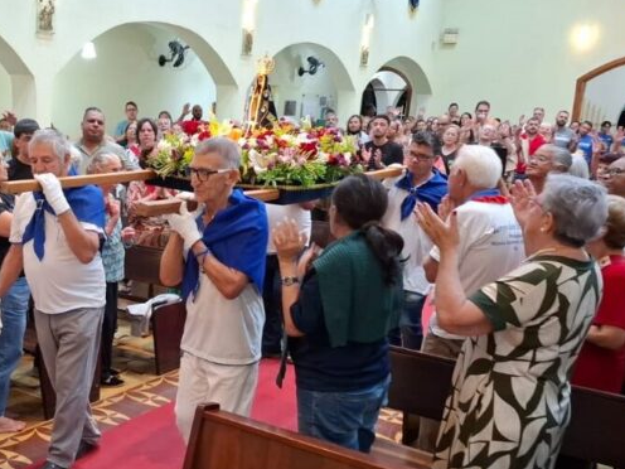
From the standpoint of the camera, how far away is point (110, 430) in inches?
145

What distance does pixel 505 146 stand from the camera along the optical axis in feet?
27.4

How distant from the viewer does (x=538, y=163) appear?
141 inches

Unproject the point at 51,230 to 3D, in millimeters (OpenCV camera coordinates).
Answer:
(-1099, -18, 2877)

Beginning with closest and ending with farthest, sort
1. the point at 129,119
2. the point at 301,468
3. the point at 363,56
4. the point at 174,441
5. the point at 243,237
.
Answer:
1. the point at 301,468
2. the point at 243,237
3. the point at 174,441
4. the point at 129,119
5. the point at 363,56

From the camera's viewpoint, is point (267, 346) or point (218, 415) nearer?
point (218, 415)

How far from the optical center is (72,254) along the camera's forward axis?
2898mm

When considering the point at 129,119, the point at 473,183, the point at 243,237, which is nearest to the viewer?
the point at 243,237

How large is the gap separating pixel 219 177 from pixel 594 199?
1.20 m

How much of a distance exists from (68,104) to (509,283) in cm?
1242

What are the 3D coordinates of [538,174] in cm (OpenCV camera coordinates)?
(118, -31, 360)

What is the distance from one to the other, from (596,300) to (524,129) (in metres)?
9.08

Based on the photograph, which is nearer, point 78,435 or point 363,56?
point 78,435

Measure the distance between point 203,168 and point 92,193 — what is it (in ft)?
2.75

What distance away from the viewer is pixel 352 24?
1402 cm

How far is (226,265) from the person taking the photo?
237 centimetres

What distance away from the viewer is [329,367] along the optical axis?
2.28 m

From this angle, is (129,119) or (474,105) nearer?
(129,119)

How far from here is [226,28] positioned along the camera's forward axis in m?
11.1

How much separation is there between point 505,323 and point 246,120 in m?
2.24

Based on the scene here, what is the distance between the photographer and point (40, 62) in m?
8.51

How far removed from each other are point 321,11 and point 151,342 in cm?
955

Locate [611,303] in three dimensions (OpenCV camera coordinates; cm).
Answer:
(107, 25, 246)
